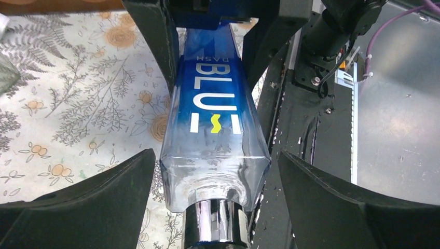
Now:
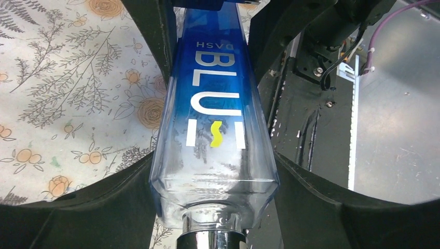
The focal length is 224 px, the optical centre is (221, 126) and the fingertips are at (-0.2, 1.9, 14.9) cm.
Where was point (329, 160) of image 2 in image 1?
[331, 163]
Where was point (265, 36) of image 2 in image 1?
[255, 50]
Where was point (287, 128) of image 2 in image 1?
[288, 135]
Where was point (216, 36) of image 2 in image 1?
[213, 52]
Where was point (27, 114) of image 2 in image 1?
[59, 135]
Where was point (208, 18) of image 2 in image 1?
[207, 38]
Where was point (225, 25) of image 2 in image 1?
[221, 43]
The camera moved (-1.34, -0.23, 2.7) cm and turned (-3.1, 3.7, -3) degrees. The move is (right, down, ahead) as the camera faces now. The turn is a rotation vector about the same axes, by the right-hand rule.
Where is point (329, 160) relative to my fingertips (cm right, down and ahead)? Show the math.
Same point in image 1: (331, 163)
Lens distortion: small
Without the rotation = (331, 163) rotated by (3.1, -3.7, 3) degrees = (311, 155)
Parallax in x = 311 - 329 = -18 px
Pixels from centre = 311 - 221 = 90 px
Depth = (focal length * move right - pixels from centre * move ahead) / parallax = (224 * (-1.34) - 90 * 2.7) / (-18) = (-300.16 - 243) / (-18) = -543.16 / (-18) = 30.2 cm
Right of the camera ~ 14.7 cm
Down from the camera ~ 4.5 cm
From the fingertips = (right, down, depth) - fingertips = (14.7, 4.5, 30.2) - (-0.2, 1.9, 14.9) = (14.9, 2.6, 15.3) cm
Would the fingertips close on that exact spot? no
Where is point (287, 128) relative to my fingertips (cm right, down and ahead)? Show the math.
Same point in image 1: (288, 135)
Lens distortion: small
Without the rotation = (288, 135) rotated by (3.1, -3.7, 3) degrees = (272, 126)
Parallax in x = 272 - 287 = -15 px
Pixels from centre = 272 - 221 = 51 px
Depth = (focal length * move right - pixels from centre * move ahead) / parallax = (224 * (-1.34) - 51 * 2.7) / (-15) = (-300.16 - 137.7) / (-15) = -437.86 / (-15) = 29.2 cm
Right of the camera = (x - centre x) * depth / focal length = (287 - 221) * 29.2 / 224 = 8.6 cm
Down from the camera = (y - centre y) * depth / focal length = (128 - 126) * 29.2 / 224 = 0.3 cm
From the fingertips = (right, down, depth) - fingertips = (8.6, 0.3, 29.2) - (-0.2, 1.9, 14.9) = (8.8, -1.6, 14.3) cm
Would the fingertips close on that exact spot? no
